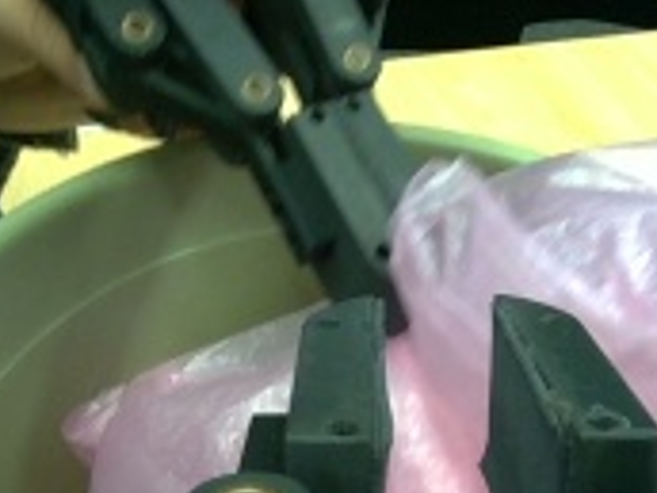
- Range to the surface at (131,254)? Round it.
- 22 centimeters.
- what depth is the surface at (418,108) at
Round it.
- 58 centimeters.
- For this image, determine the depth of the surface at (341,59). Round it.
- 17 centimeters.
- If I drew a straight line from the surface at (341,59) to the surface at (502,108), how long would it be? Round it.
- 44 centimeters.
- The surface at (131,254) to the surface at (467,349), how far? Round it.
- 12 centimeters.
- Could you estimate how far the surface at (467,349) is from the camera? Round it.
- 13 centimeters.
- What's the spatial distance between the surface at (418,108) and the surface at (509,36)? Round it.
- 112 centimeters.
